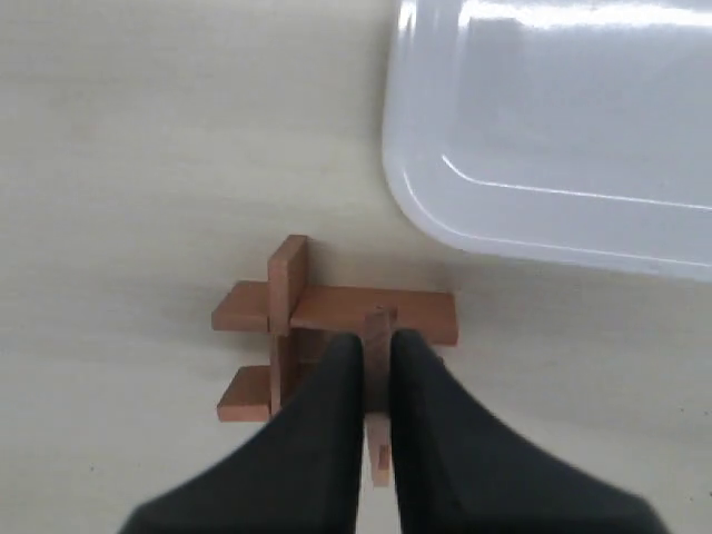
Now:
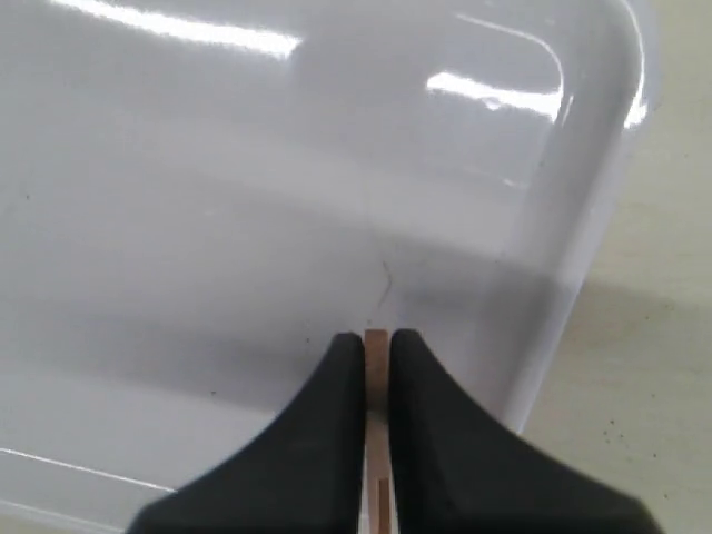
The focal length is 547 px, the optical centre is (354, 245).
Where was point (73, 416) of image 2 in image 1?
out of view
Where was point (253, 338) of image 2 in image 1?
out of view
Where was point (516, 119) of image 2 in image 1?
out of view
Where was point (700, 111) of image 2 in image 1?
out of view
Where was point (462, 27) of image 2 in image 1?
out of view
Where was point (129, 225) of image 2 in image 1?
out of view
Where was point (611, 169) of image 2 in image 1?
out of view
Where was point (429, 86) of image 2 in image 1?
out of view
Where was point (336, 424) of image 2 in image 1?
on the gripper
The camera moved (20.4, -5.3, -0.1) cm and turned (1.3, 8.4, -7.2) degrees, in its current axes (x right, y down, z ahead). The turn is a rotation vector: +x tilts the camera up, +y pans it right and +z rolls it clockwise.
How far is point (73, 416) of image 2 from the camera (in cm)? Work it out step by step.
Same point in image 1: out of view, so can't triangulate
Depth ≈ 17.1 cm
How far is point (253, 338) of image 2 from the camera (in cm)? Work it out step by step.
Same point in image 1: out of view, so can't triangulate
Depth ≈ 16.2 cm
